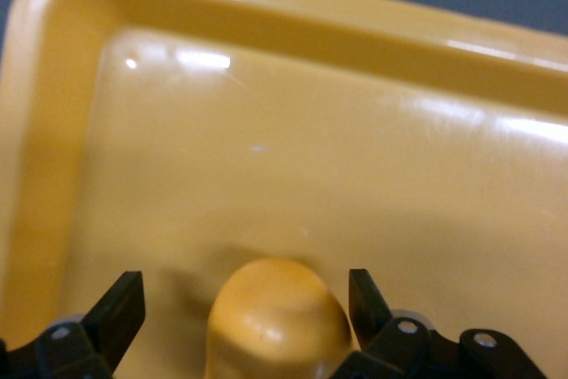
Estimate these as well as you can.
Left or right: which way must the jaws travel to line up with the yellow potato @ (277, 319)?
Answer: right
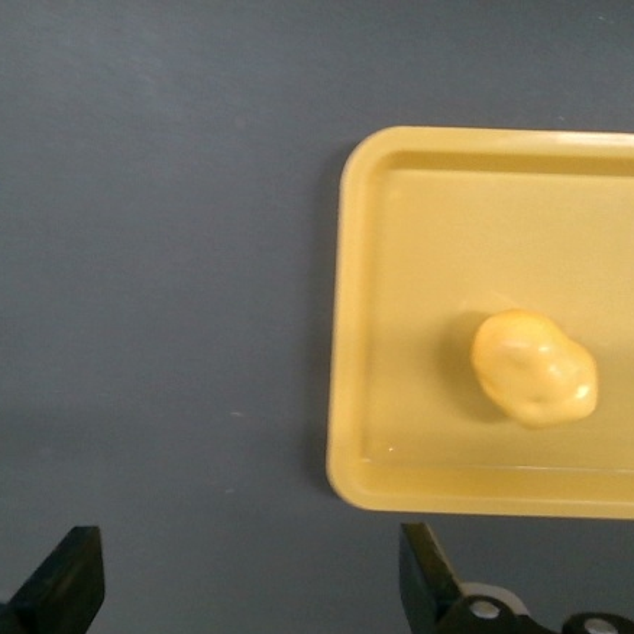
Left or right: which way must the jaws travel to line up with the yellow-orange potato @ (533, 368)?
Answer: right
